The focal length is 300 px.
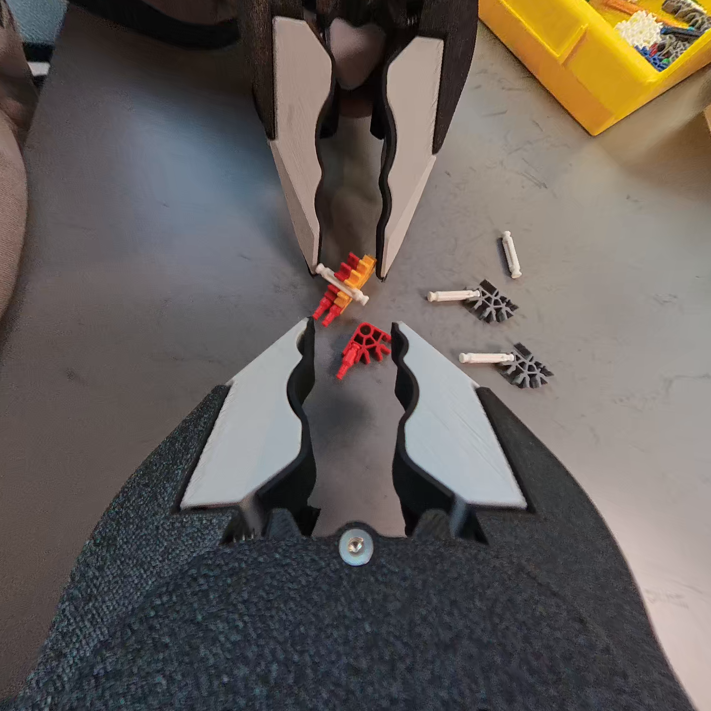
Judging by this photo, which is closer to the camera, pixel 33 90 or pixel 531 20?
pixel 33 90

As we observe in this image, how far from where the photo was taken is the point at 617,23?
0.941 feet

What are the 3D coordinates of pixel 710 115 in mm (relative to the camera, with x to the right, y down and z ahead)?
(333, -225, 280)

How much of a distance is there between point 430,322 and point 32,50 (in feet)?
1.046

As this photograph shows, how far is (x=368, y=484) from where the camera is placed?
0.514 ft

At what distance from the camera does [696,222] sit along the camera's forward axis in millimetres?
247

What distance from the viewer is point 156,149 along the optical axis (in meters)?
0.185

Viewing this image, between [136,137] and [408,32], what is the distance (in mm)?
168

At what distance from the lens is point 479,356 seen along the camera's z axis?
17.8 cm

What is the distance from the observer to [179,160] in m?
0.186

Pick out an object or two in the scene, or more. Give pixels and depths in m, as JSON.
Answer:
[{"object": "bench", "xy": [154, 230], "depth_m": 0.172}]

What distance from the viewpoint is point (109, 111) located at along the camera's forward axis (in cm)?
18.6

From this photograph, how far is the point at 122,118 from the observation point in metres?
0.186

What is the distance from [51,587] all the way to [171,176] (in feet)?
0.706

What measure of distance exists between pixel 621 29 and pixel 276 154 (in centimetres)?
38.4

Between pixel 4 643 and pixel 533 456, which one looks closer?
pixel 533 456

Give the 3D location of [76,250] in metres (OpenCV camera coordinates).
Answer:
(-0.152, -0.057, 0.162)

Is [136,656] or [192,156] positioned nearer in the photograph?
[136,656]
